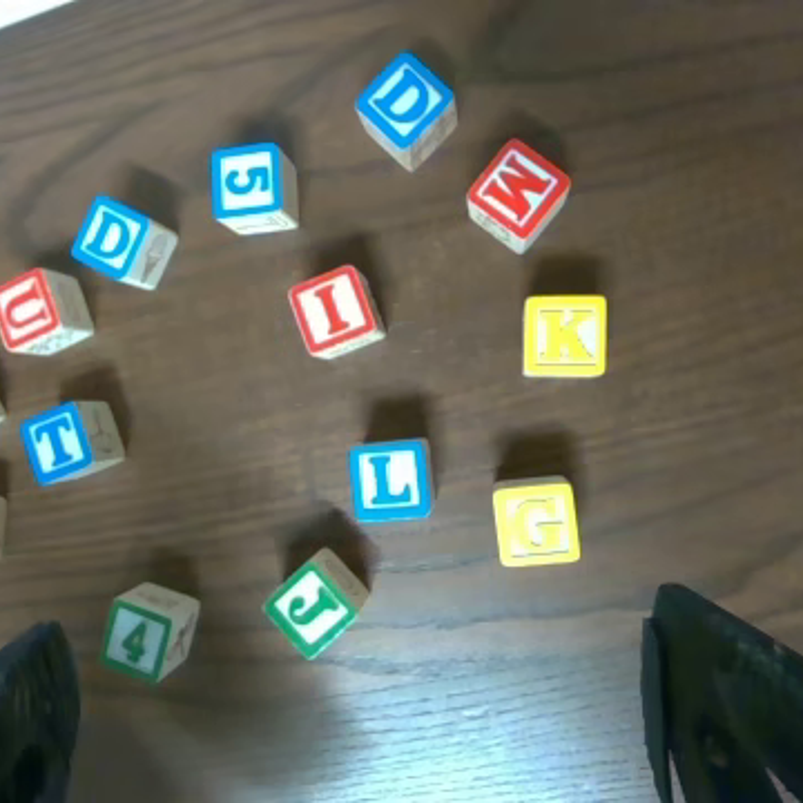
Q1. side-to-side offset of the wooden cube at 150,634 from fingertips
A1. left 8.2 cm

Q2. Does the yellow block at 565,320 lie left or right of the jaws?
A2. right

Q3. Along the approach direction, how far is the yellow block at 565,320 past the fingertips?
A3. 19.2 cm

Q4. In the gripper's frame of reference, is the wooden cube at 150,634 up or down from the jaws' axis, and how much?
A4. down 15.1 cm

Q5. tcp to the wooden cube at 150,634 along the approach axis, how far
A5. 16.9 cm

